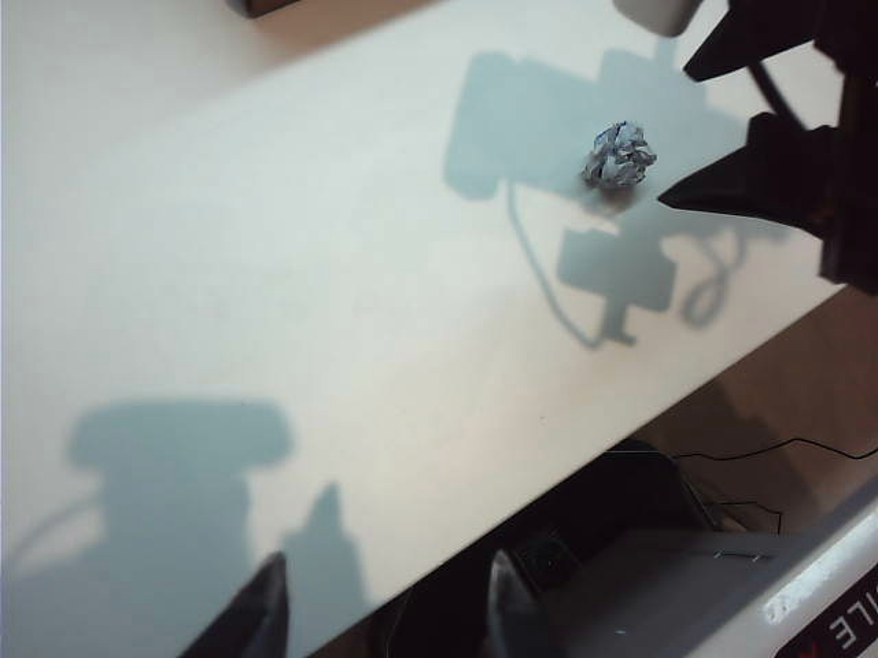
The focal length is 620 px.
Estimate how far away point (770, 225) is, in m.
0.36
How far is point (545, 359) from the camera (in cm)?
31.9
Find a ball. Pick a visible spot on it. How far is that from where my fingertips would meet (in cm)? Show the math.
Where the fingertips would meet: at (389, 580), depth ≈ 9.5 cm
Ball: at (620, 154), depth ≈ 32.8 cm
Ahead = object depth − fingertip depth = 32.8 − 9.5 = 23.3 cm
Right of the fingertips ≈ 9.9 cm
Down from the fingertips ≈ -13.1 cm
Distance = √(ahead² + right² + down²) = √(23.3² + 9.9² + (-13.1)²) = 28.5 cm
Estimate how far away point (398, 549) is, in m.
0.29
